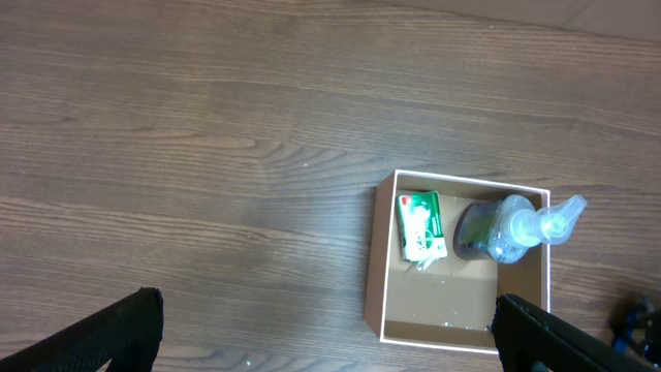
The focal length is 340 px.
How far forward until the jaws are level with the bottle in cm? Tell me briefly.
Around 24.4 centimeters to go.

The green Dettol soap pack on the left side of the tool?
no

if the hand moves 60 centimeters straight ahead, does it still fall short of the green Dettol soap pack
no

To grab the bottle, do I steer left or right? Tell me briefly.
Should be right.

